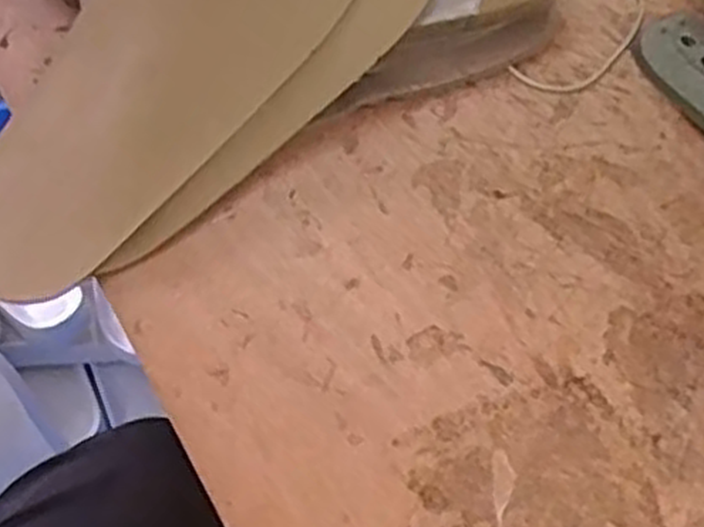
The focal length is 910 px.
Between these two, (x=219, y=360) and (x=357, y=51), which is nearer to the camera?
(x=219, y=360)

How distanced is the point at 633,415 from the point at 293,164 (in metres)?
0.197

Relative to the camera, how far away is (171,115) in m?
0.435

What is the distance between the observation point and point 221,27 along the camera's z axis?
44.6cm

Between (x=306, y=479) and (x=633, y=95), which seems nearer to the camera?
(x=306, y=479)

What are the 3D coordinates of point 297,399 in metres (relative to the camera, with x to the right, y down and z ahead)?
(-0.023, 0.059, 0.386)

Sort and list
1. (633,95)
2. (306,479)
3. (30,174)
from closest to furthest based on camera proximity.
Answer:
(306,479), (30,174), (633,95)

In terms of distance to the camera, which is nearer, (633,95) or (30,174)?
(30,174)

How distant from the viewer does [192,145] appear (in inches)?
17.16

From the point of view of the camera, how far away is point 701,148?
1.510ft

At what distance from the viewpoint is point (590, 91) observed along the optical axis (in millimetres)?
480

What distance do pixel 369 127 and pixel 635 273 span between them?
147mm

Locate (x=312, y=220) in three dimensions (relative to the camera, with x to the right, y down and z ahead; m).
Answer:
(-0.019, -0.020, 0.435)

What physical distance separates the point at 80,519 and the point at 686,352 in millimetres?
330

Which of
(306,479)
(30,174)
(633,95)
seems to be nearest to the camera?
(306,479)

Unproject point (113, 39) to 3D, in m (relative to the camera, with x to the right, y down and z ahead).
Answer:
(-0.117, -0.110, 0.442)

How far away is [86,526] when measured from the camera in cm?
49.5

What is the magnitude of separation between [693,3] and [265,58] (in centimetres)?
23.7

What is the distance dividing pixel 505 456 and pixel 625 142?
0.587ft

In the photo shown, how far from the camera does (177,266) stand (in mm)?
420

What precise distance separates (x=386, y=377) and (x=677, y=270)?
0.478 ft

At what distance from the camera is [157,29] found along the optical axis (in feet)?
1.451

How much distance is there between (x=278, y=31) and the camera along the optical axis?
0.449 m
